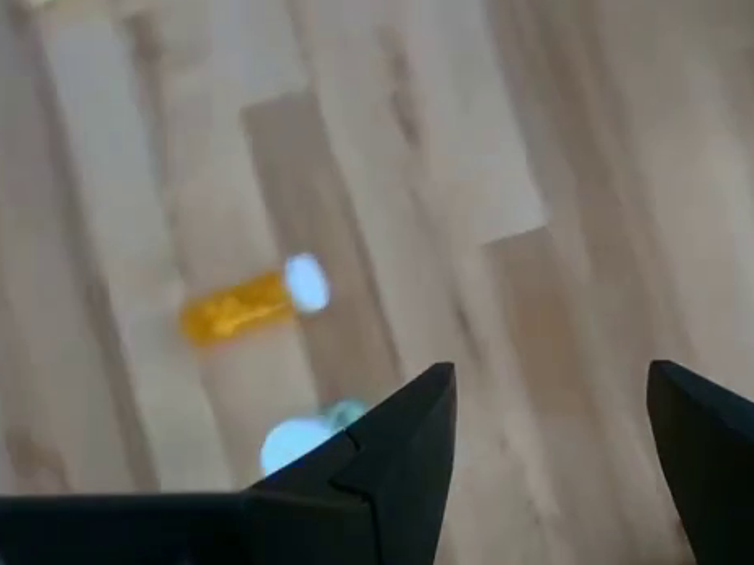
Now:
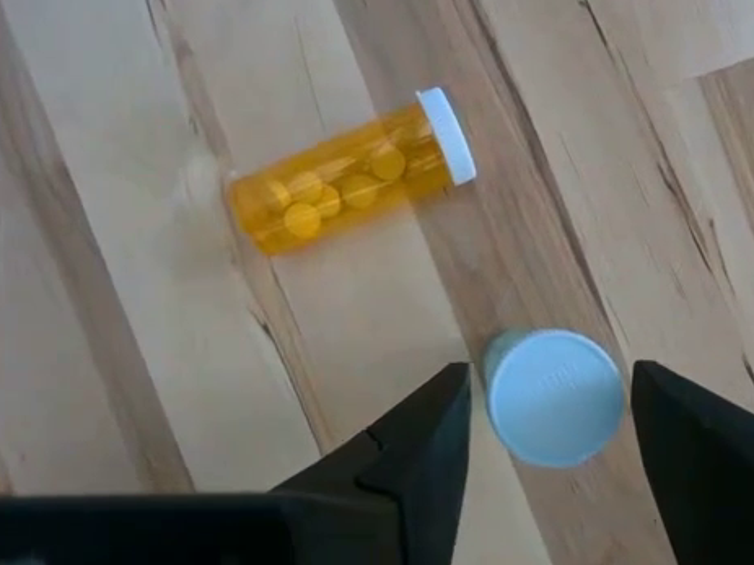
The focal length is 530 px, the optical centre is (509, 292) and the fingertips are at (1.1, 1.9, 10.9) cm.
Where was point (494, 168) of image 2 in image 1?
[346, 301]
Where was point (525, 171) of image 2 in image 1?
[366, 304]
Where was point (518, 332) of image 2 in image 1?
[351, 402]
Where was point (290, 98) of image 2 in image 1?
[231, 250]
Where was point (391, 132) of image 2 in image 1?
[282, 278]
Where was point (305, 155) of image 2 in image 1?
[232, 287]
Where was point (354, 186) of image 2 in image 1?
[259, 307]
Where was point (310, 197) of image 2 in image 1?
[231, 312]
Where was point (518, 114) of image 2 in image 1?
[365, 268]
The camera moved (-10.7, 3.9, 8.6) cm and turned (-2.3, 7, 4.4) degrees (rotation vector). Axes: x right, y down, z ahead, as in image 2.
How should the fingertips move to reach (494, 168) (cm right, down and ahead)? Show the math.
In image 1: (346, 301)
Lens distortion: small
Without the rotation = (346, 301) rotated by (2.3, -7, -4.4) degrees = (273, 295)
Disparity in x = 273 - 494 = -221 px
Pixels from centre = 273 - 509 = -236 px
Depth = (focal length * move right - pixels from centre * move ahead) / disparity = (530 * (-10.7) - (-236) * 8.6) / (-221) = (-5671 - (-2029.6)) / (-221) = -3641.4 / (-221) = 16.5 cm
Right of the camera = (x - centre x) * depth / focal length = (494 - 509) * 16.5 / 530 = -0.5 cm
Down from the camera = (y - centre y) * depth / focal length = (168 - 292) * 16.5 / 530 = -3.9 cm
Offset = (right, down, depth) - fingertips = (-0.5, -3.9, 16.5) - (1.1, 1.9, 10.9) = (-1.6, -5.8, 5.6) cm
Between the fingers? no
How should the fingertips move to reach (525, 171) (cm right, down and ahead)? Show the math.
In image 1: (366, 304)
Lens distortion: small
Without the rotation = (366, 304) rotated by (2.3, -7, -4.4) degrees = (295, 297)
Disparity in x = 295 - 525 = -230 px
Pixels from centre = 295 - 509 = -214 px
Depth = (focal length * move right - pixels from centre * move ahead) / disparity = (530 * (-10.7) - (-214) * 8.6) / (-230) = (-5671 - (-1840.4)) / (-230) = -3830.6 / (-230) = 16.7 cm
Right of the camera = (x - centre x) * depth / focal length = (525 - 509) * 16.7 / 530 = 0.5 cm
Down from the camera = (y - centre y) * depth / focal length = (171 - 292) * 16.7 / 530 = -3.8 cm
Offset = (right, down, depth) - fingertips = (0.5, -3.8, 16.7) - (1.1, 1.9, 10.9) = (-0.6, -5.7, 5.8) cm
Between the fingers? no
